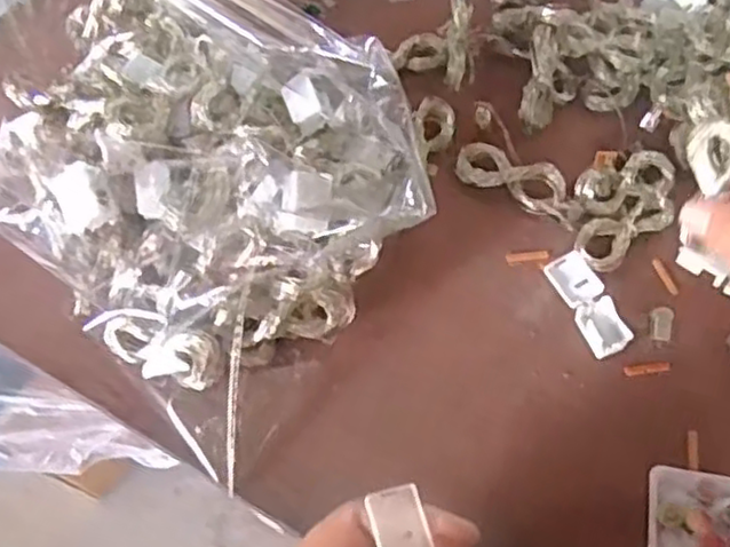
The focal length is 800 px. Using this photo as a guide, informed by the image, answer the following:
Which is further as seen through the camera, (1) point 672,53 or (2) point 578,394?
(1) point 672,53

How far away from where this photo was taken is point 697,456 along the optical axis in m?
0.359

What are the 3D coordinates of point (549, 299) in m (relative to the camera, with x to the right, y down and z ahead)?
(0.094, 0.013, 0.400)

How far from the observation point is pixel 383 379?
1.271ft

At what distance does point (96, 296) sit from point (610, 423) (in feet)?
0.834

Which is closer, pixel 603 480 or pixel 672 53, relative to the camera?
pixel 603 480

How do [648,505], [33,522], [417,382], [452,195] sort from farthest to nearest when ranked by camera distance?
[33,522] → [452,195] → [417,382] → [648,505]

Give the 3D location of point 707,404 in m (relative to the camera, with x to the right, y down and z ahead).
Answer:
(0.163, 0.062, 0.372)

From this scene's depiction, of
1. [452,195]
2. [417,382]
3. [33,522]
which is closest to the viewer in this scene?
[417,382]

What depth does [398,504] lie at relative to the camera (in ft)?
0.973

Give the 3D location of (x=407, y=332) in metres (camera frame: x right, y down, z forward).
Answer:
(0.022, 0.029, 0.396)

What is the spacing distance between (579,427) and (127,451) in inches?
24.41

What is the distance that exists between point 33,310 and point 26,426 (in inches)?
18.72

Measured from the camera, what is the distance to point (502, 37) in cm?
48.4

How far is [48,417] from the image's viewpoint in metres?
0.830

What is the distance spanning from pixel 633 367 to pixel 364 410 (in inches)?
5.20

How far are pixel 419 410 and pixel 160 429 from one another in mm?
121

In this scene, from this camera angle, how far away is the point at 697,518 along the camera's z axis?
1.123ft

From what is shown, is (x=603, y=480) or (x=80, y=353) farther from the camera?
(x=80, y=353)

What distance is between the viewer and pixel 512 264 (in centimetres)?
41.1

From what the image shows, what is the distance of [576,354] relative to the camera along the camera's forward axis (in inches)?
15.18

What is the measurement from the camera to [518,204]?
43.0cm

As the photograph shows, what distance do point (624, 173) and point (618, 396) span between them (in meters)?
0.120
